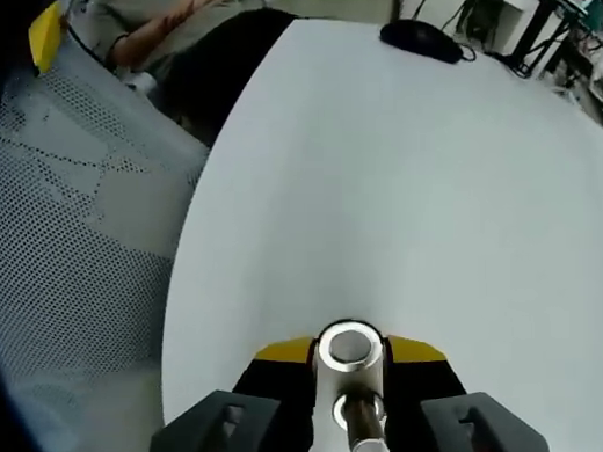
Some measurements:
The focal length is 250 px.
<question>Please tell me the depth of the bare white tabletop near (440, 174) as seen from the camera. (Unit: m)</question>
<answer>0.181</answer>
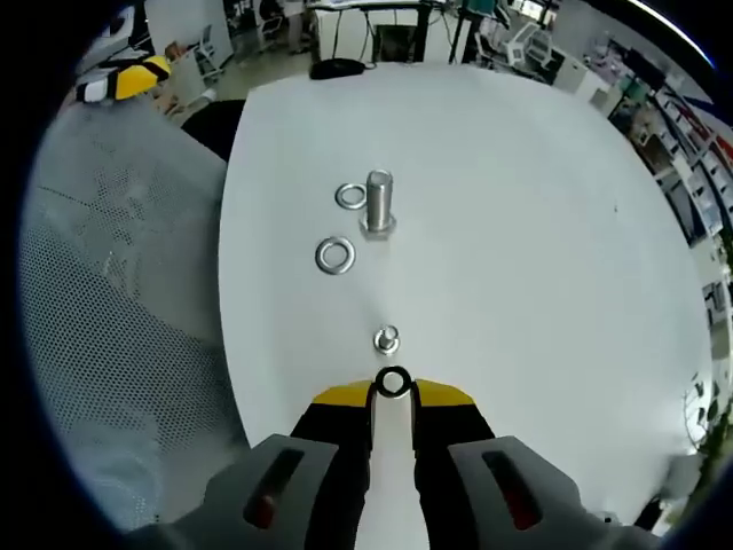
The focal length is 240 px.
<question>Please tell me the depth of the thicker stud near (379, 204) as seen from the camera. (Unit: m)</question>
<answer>0.181</answer>
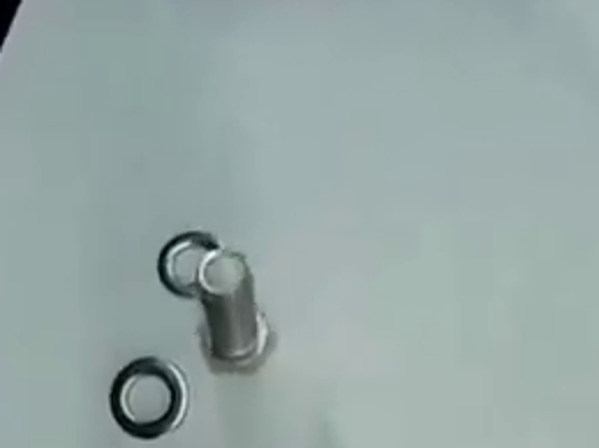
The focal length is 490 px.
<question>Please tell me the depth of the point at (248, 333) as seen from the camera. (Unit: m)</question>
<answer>0.189</answer>
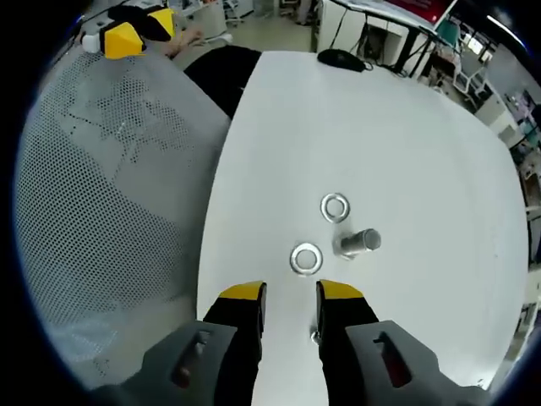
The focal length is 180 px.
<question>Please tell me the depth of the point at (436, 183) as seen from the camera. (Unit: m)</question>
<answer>0.215</answer>
